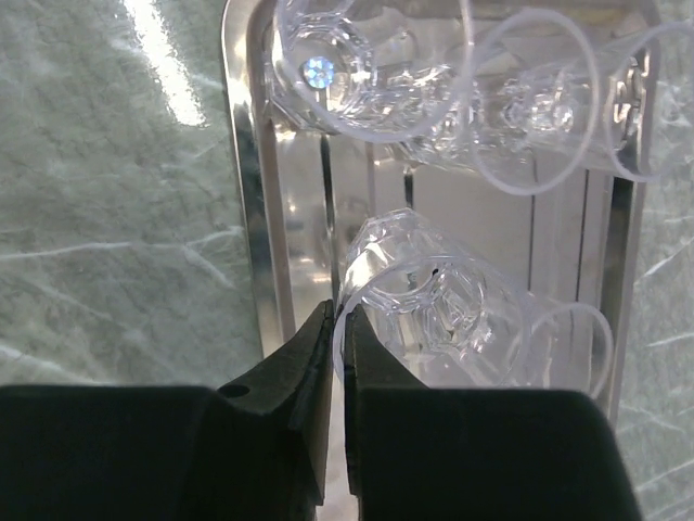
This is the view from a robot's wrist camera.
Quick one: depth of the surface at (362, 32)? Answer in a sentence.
Measured from the camera, the surface at (362, 32) is 7.6 in away.
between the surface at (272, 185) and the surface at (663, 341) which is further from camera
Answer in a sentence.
Out of the surface at (272, 185) and the surface at (663, 341), the one further from the camera is the surface at (663, 341).
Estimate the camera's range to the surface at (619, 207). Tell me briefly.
The surface at (619, 207) is at a depth of 11.2 in.
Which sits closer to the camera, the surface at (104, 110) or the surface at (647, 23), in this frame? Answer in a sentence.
In this photo, of the surface at (104, 110) and the surface at (647, 23), the one closer to the camera is the surface at (104, 110).
